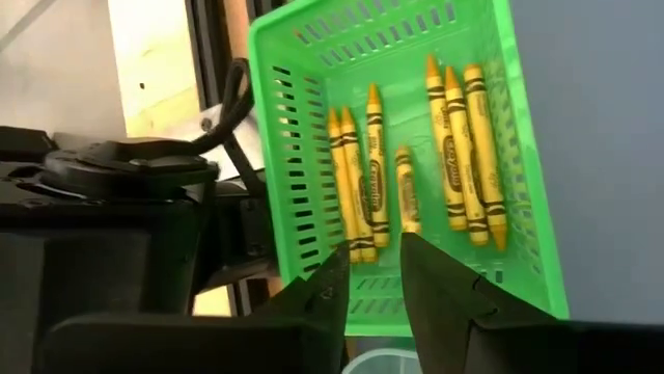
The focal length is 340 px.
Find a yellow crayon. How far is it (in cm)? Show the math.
Location: (475, 216)
Edges: (449, 66), (480, 244)
Span in the image = √((480 − 449)² + (244 − 66)²) = 181 px
True span ≈ 9.2 cm
Distance = focal length × true span ÷ span in the image = 340 × 9.2 ÷ 181 = 17.3 cm
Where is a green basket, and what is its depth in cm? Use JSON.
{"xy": [330, 46], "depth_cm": 18.1}
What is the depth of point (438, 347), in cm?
7.5
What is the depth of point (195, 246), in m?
0.105
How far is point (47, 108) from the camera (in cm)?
223.2
